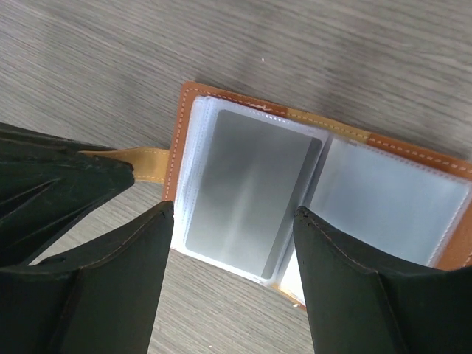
Question: Tell me which way, left or right, the TCP should go for the tan strap.
Answer: To center on the tan strap, the arm must translate left.

Question: How far ahead, along the approach direction, is the tan strap from the gripper fingers, in centimetres? Round it.
Answer: Ignoring sideways offset, the tan strap is ahead of the fingertips along the approach axis by 3cm.

